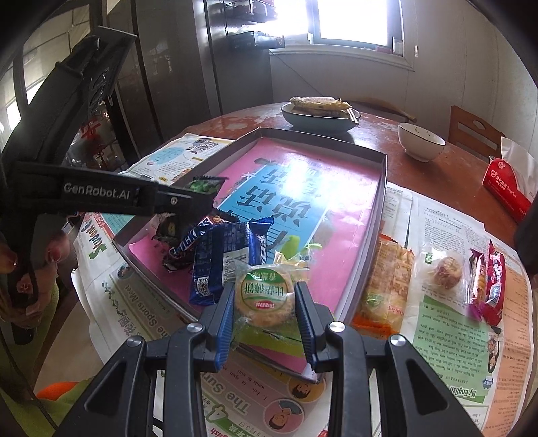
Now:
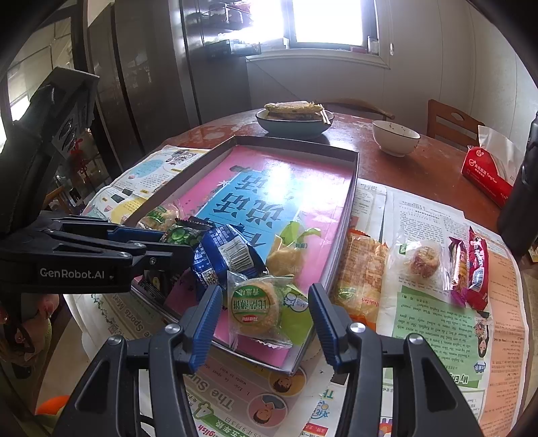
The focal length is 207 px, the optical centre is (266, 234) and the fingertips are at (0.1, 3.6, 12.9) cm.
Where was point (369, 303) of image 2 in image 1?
[395, 311]
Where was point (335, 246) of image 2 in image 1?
[362, 249]
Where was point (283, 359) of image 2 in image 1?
[304, 365]
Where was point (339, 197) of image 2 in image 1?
[366, 199]
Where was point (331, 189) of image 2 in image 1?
[359, 189]
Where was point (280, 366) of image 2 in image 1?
[300, 371]
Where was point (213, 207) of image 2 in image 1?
[236, 200]
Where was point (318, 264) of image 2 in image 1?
[346, 267]
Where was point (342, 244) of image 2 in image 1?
[373, 249]
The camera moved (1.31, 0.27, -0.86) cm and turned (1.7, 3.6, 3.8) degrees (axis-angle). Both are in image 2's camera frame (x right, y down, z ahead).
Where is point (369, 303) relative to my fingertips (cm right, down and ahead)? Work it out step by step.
In image 1: (395, 311)
Lens distortion: too large to triangulate
Depth by eye ~ 13.5 cm
Right of the camera ~ 7.7 cm
Down from the camera ~ 5.1 cm
Offset = (right, down, depth) - fingertips = (7.7, 5.1, 13.5) - (0.1, 3.6, 12.9) = (7.6, 1.5, 0.6) cm
Between the fingers? no
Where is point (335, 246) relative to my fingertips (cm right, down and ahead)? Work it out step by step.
In image 1: (362, 249)
Lens distortion: too large to triangulate
Depth by eye ~ 19.3 cm
Right of the camera ~ 6.6 cm
Down from the camera ~ 1.1 cm
Offset = (right, down, depth) - fingertips = (6.6, 1.1, 19.3) - (0.1, 3.6, 12.9) = (6.5, -2.5, 6.4) cm
Between the fingers? no
